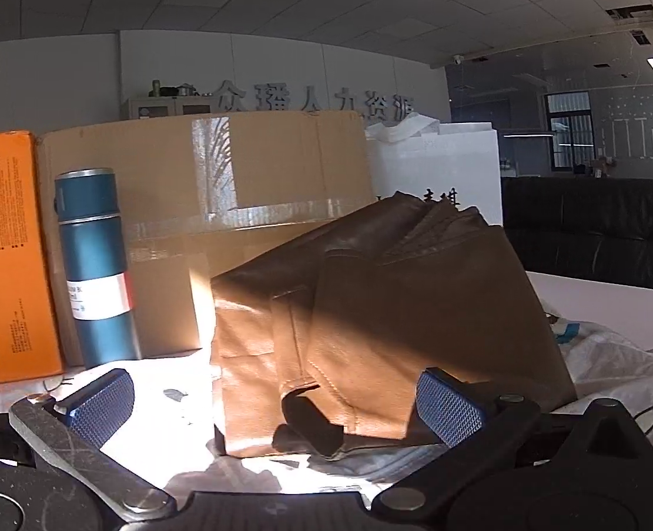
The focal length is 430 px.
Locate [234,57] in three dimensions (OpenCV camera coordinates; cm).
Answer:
(-90.5, -217.6, 414.5)

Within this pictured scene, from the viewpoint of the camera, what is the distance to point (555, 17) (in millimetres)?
3718

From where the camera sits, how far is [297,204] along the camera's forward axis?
0.55 metres

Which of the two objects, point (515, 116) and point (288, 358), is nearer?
point (288, 358)

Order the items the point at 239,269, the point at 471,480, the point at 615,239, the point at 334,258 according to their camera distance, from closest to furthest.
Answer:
the point at 471,480 → the point at 334,258 → the point at 239,269 → the point at 615,239

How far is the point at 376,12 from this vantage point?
387.4cm

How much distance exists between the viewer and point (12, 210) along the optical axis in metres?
0.40

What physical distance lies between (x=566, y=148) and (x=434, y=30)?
276.2cm

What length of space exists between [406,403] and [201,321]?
33.7cm

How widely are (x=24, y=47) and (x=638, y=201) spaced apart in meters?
4.52

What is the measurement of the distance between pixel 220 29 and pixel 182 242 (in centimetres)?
425.4

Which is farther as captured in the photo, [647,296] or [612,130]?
[612,130]

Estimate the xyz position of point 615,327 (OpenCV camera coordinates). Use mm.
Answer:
(378, 78, 475)

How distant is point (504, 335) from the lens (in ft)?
0.97

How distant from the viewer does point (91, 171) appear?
372 mm

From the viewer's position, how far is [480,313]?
12.25 inches

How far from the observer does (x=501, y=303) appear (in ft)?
1.04

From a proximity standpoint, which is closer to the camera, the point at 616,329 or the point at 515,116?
the point at 616,329

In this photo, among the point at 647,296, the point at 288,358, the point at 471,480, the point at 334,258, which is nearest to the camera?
the point at 471,480

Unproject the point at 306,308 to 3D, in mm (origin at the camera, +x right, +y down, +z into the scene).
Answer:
(-15, 33, 334)

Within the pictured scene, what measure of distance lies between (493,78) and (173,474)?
21.588 ft

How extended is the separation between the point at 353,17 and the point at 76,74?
278.2 centimetres

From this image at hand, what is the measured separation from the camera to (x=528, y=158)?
6020mm
